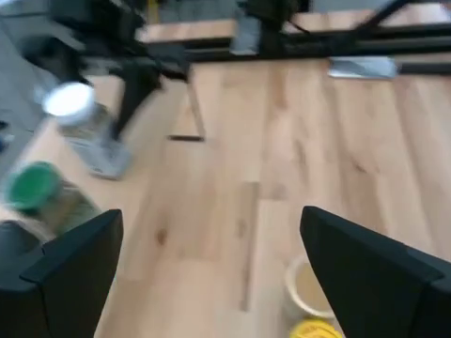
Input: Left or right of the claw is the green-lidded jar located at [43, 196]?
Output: Left.
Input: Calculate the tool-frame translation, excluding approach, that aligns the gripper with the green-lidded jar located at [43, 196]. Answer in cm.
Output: Left: 11.9 centimetres / down: 4.0 centimetres.
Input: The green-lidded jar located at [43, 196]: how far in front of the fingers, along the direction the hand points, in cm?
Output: 11.2 centimetres.
